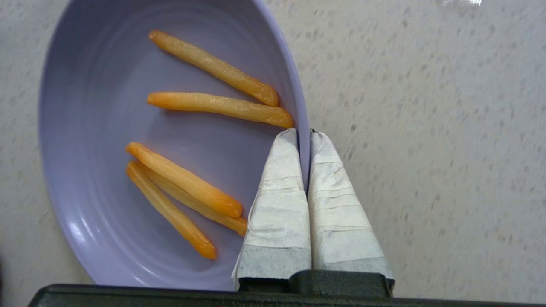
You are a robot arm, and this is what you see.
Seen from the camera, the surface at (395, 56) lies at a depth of 16.5 cm.
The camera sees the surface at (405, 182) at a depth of 17.2 cm.
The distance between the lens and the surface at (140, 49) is 18.5 cm.
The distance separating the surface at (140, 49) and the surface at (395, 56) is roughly 16.6 cm.
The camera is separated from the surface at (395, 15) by 16.3 cm.
